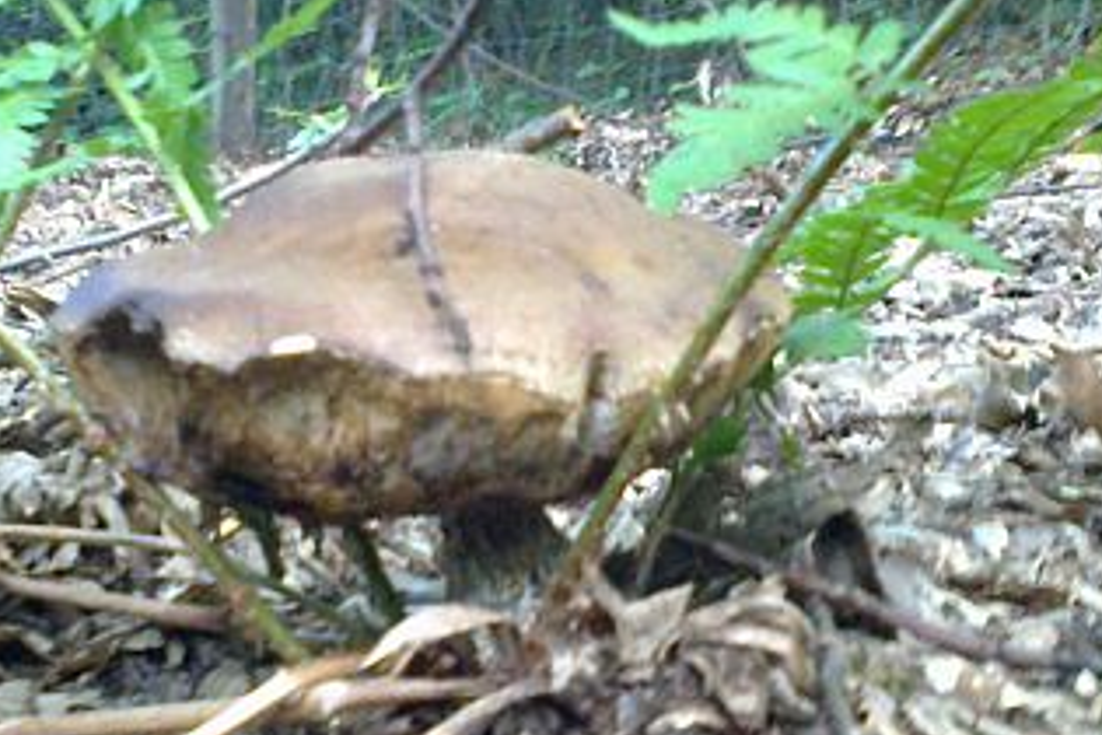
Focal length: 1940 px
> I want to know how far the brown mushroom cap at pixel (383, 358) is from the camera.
Roughly 29.8 centimeters from the viewpoint.
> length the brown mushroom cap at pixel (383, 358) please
11.7 centimeters or so.
